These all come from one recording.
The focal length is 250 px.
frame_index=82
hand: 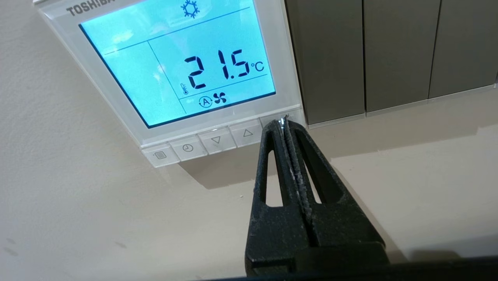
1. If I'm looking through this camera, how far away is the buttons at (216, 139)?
4.8 in.
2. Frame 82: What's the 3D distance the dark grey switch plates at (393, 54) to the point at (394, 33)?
0.3 in.
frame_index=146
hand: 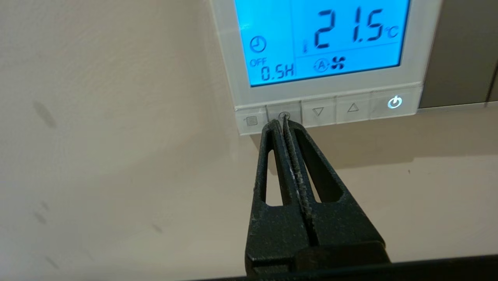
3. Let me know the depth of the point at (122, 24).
4.3 in.
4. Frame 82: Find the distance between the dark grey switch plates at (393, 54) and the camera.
4.0 in.
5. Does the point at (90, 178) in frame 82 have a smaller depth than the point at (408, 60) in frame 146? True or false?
False.
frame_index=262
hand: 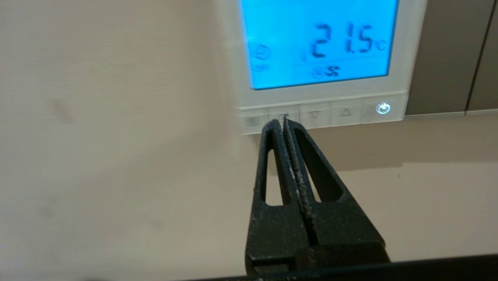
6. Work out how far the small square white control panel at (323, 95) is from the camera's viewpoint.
4.7 in.
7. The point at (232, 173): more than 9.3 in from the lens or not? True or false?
False.
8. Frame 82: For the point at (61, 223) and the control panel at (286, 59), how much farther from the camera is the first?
3.4 in.
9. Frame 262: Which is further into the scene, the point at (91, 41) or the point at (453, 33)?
The point at (91, 41).
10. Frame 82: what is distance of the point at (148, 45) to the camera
3.6 in.
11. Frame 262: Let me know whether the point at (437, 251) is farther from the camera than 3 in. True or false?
True.
